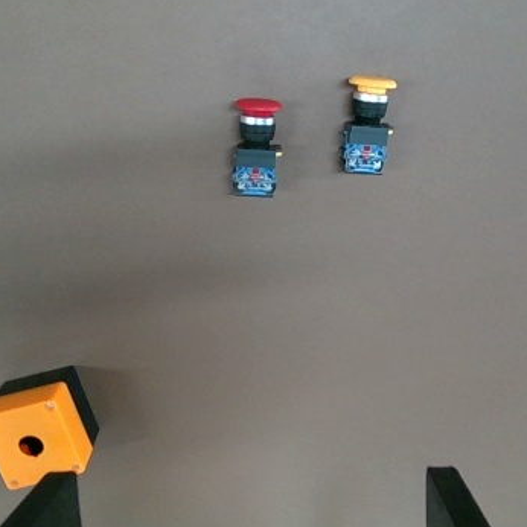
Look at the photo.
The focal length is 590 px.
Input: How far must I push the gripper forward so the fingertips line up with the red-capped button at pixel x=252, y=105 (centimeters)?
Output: 32.5
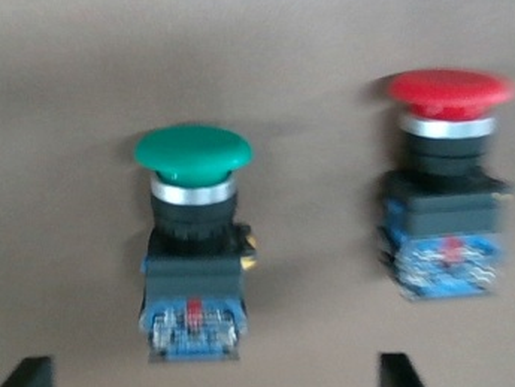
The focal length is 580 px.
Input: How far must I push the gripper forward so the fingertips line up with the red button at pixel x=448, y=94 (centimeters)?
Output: 2.9
